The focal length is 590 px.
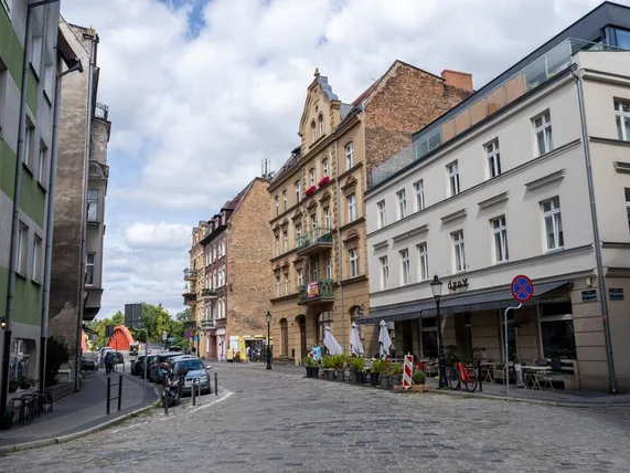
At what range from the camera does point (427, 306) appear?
2681 centimetres

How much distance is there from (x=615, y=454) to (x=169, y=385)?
1315 cm

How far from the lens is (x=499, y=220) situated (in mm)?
23016

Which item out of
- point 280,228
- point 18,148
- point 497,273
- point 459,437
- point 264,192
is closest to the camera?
point 459,437

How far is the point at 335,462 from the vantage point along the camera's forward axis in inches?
327

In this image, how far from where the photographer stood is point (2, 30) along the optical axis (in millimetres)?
13053

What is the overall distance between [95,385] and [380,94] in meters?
22.4

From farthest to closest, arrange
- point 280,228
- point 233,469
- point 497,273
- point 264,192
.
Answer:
point 264,192 > point 280,228 > point 497,273 > point 233,469

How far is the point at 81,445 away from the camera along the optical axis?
11.4 metres

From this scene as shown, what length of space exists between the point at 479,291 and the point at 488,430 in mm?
13296

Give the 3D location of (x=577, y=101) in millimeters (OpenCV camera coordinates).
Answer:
(8354, -4301, 18820)

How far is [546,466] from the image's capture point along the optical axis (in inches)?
308

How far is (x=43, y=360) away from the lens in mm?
18227

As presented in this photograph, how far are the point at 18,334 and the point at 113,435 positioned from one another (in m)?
4.54

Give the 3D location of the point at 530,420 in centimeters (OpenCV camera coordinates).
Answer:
(446, 381, 1227)

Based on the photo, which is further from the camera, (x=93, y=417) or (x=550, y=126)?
(x=550, y=126)

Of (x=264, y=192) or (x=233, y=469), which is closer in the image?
(x=233, y=469)

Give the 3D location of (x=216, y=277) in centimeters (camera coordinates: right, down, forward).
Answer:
(-1079, 454, 6526)

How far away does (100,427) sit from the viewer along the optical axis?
13760mm

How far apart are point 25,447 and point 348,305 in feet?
83.1

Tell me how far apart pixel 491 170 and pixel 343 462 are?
17.7 m

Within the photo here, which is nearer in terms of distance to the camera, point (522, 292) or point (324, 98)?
point (522, 292)

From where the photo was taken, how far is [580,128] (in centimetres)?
1870
